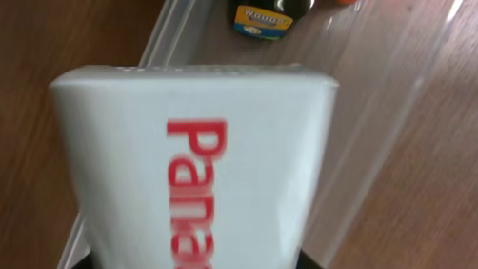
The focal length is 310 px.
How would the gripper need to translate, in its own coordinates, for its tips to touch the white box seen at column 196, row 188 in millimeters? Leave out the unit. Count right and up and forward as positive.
[1, 38, -21]
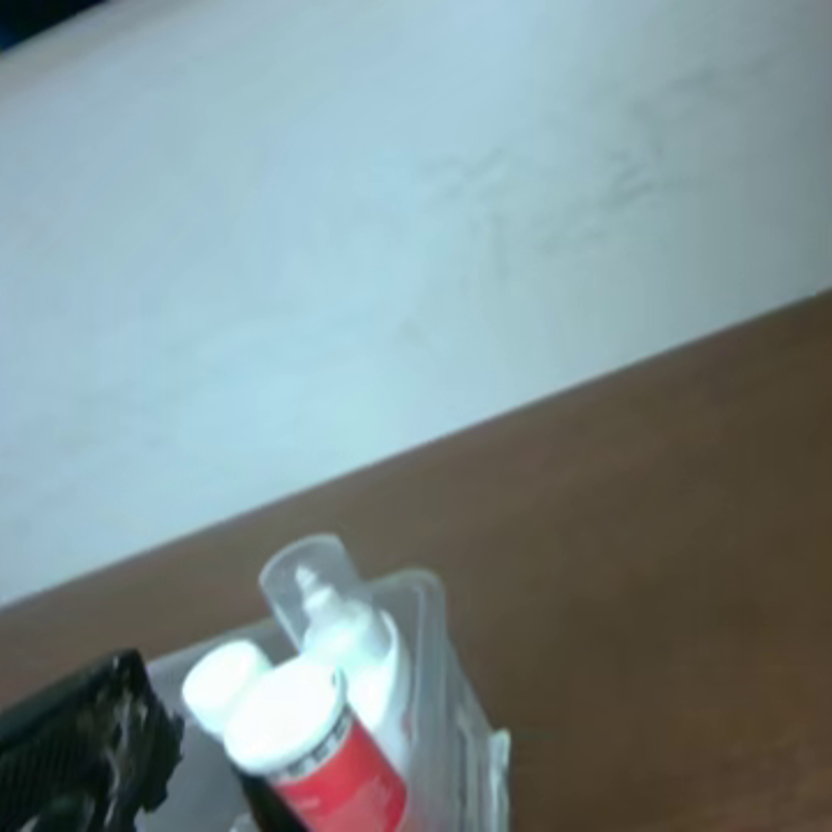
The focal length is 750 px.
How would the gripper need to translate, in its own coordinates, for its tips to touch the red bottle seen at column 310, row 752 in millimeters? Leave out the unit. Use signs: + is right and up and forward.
[-53, -89, 67]
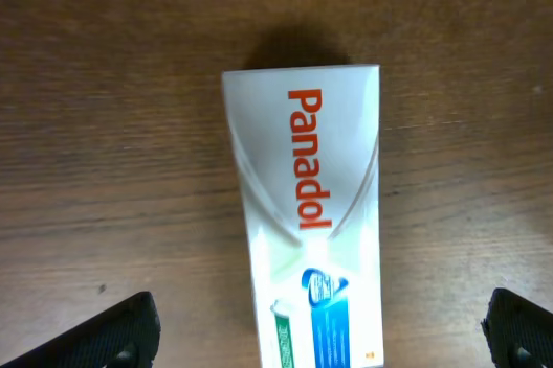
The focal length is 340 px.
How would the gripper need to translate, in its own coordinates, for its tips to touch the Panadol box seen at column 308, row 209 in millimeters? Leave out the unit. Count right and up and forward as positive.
[-5, 13, 33]
